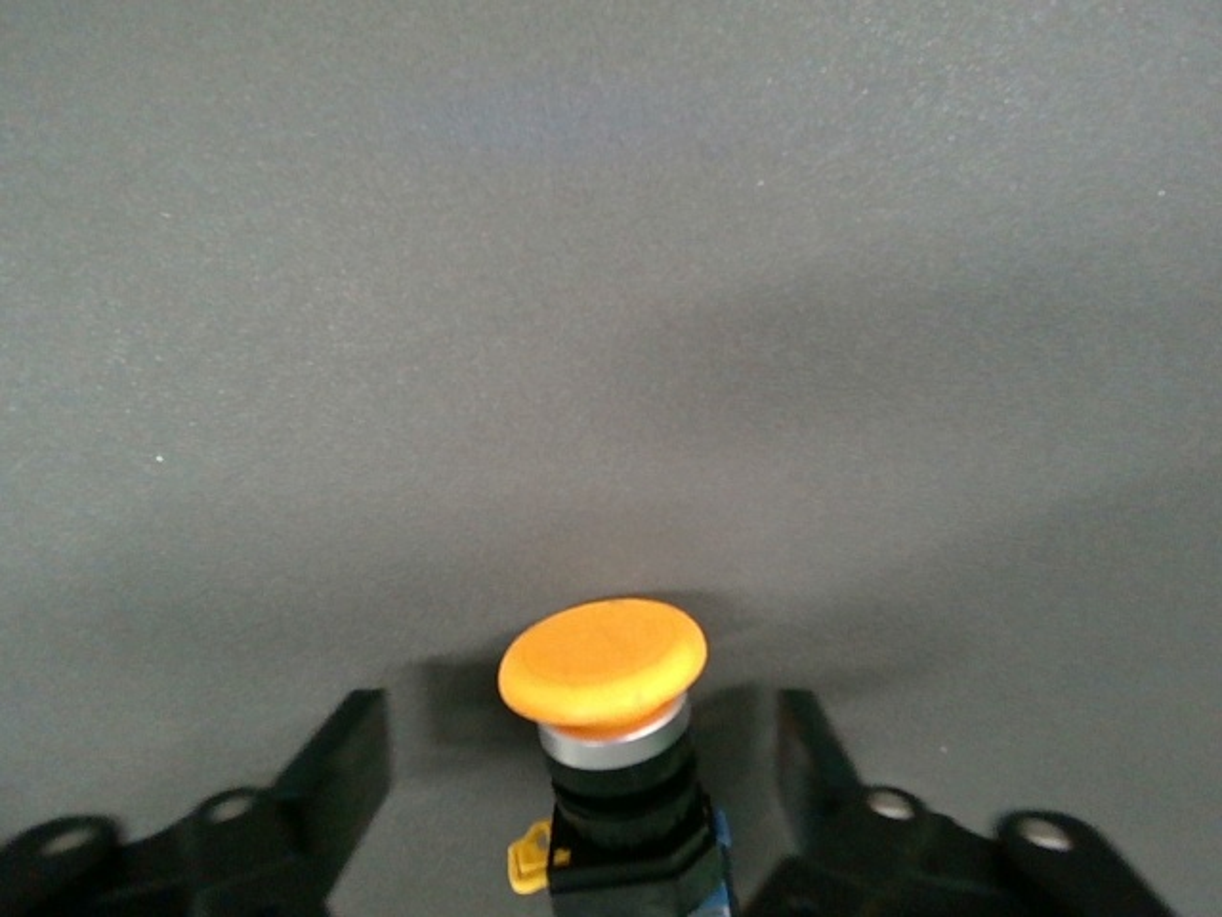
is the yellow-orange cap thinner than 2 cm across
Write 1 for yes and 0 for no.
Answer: 0
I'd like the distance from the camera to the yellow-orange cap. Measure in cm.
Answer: Around 13.4 cm.
